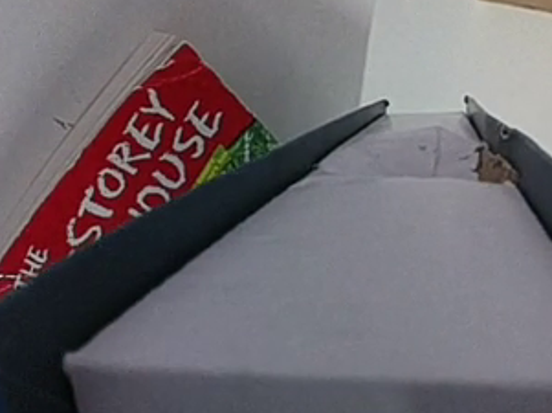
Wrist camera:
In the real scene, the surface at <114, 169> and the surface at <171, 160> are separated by one inch, point to point.
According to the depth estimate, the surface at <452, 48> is fourteen inches from the camera.
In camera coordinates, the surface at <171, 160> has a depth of ten inches.
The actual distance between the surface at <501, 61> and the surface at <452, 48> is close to two inches.
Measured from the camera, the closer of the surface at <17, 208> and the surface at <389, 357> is the surface at <389, 357>.
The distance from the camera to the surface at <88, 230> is nine inches.
